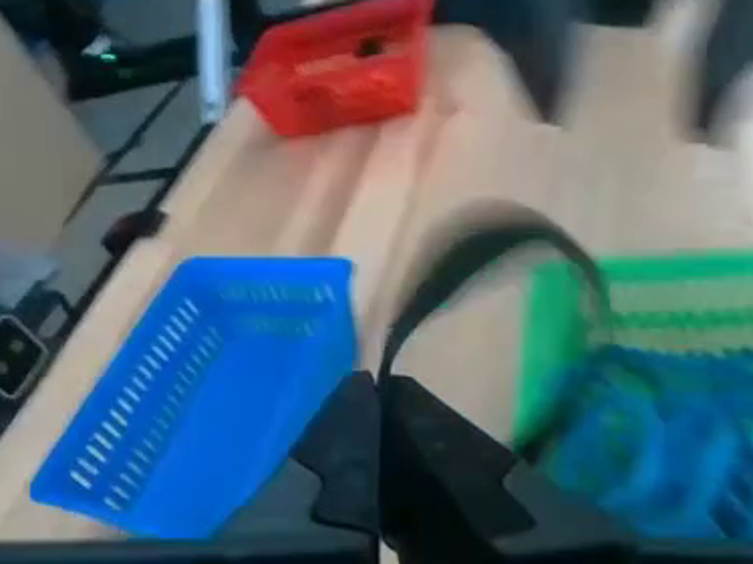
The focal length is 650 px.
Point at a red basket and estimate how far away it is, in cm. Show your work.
Location: (331, 77)
Endpoints: (241, 93), (426, 46)
Span in pixels = sqrt((426 - 241)^2 + (93 - 46)^2) = 191 px
Real span: about 15.1 cm
Depth = focal length * real span / span in pixels = 650 * 15.1 / 191 = 51.4 cm
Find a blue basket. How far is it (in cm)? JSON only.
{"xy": [232, 361], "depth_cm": 38.2}
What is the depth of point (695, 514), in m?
0.21
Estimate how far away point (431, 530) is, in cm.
7.6
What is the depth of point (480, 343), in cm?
33.4
